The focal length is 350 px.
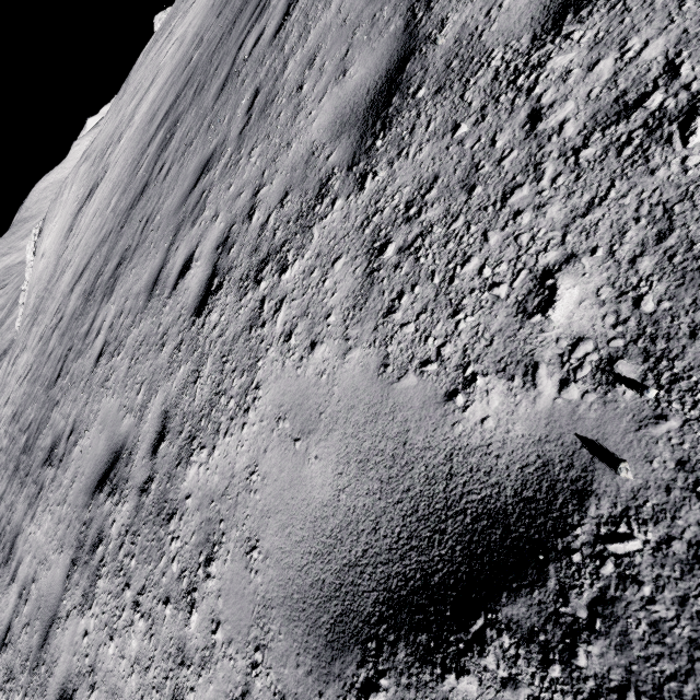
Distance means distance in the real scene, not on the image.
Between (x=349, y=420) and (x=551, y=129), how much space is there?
1.39 meters

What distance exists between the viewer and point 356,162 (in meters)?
2.18

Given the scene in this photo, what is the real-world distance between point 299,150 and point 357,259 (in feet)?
5.10

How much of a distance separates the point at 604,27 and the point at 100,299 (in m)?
9.55

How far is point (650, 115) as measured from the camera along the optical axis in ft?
3.53

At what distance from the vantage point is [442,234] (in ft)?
4.98

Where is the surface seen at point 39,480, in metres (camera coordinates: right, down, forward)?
(-5.73, 2.42, 6.47)

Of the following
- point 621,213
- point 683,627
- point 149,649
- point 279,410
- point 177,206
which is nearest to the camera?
point 683,627

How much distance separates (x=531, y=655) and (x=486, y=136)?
5.95ft

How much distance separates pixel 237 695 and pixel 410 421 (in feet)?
4.79

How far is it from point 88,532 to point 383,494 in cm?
399

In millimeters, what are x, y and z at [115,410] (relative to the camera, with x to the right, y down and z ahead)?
(-2946, 762, 4395)

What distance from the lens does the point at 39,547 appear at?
5000 mm

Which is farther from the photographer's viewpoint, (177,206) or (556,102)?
(177,206)

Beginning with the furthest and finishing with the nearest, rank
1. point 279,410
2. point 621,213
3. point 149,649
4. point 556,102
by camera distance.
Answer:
point 149,649 → point 279,410 → point 556,102 → point 621,213

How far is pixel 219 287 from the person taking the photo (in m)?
3.17

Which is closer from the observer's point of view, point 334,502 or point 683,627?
point 683,627

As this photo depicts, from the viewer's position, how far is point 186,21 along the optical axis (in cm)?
2255

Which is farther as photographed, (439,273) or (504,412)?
(439,273)

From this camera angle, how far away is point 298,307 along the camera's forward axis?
215cm

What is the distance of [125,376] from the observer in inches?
179

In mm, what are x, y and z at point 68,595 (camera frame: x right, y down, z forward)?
(-2857, 2491, 3551)

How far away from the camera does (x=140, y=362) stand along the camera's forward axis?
4.25m
